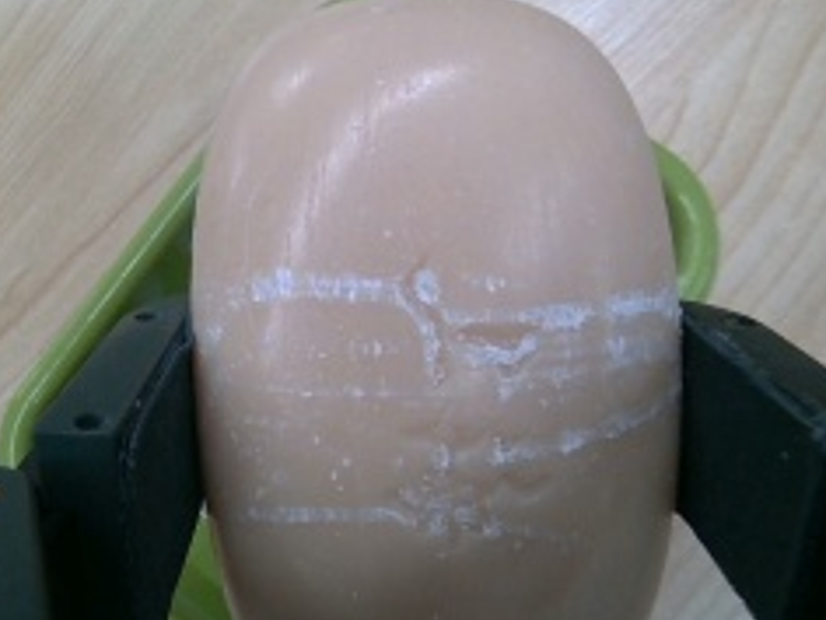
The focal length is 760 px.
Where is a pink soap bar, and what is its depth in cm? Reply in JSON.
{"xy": [432, 355], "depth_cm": 6.9}
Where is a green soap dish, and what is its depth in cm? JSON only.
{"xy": [113, 295], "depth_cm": 14.8}
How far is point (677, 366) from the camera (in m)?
0.08
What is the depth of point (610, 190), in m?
0.07
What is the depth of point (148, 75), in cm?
19.2
